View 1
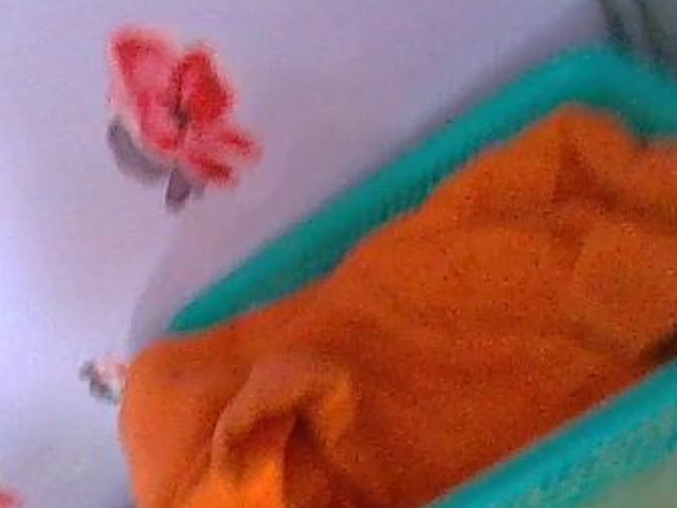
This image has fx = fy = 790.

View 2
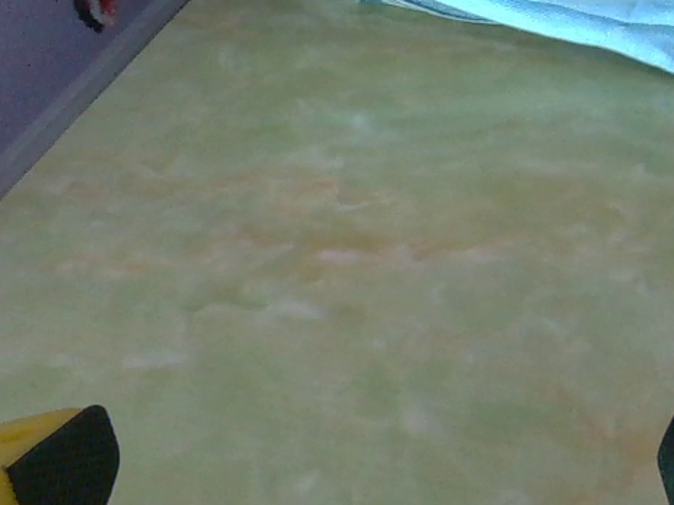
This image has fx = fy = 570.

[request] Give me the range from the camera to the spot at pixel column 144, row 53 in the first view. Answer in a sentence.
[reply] The z-distance from the camera to the spot at pixel column 144, row 53 in the first view is 47.0 cm.
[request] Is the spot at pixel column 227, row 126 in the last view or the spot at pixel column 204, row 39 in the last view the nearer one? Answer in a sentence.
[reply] Between the spot at pixel column 227, row 126 in the last view and the spot at pixel column 204, row 39 in the last view, the lens is nearest to the spot at pixel column 227, row 126 in the last view.
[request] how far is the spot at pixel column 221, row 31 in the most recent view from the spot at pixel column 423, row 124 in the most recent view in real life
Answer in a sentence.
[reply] Going straight from the spot at pixel column 423, row 124 in the most recent view to the spot at pixel column 221, row 31 in the most recent view covers 13.4 cm.
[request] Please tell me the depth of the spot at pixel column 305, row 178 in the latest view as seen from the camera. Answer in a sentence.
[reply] Seen from the camera, the spot at pixel column 305, row 178 in the latest view lies at a depth of 23.0 cm.
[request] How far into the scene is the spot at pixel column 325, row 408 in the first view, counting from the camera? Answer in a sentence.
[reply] In camera coordinates, the spot at pixel column 325, row 408 in the first view has a depth of 41.2 cm.
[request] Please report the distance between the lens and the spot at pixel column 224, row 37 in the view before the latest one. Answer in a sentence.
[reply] Seen from the camera, the spot at pixel column 224, row 37 in the view before the latest one lies at a depth of 48.2 cm.
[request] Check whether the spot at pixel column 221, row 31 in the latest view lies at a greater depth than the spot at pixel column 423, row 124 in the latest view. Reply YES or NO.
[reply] YES
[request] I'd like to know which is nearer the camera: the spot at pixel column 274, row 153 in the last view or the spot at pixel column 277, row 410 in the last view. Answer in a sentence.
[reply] Between the spot at pixel column 274, row 153 in the last view and the spot at pixel column 277, row 410 in the last view, the one more in the foreground is the spot at pixel column 277, row 410 in the last view.
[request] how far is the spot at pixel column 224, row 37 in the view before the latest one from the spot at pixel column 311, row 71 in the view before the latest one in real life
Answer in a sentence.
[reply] The segment joining the spot at pixel column 311, row 71 in the view before the latest one and the spot at pixel column 224, row 37 in the view before the latest one has a length of 6.0 cm.
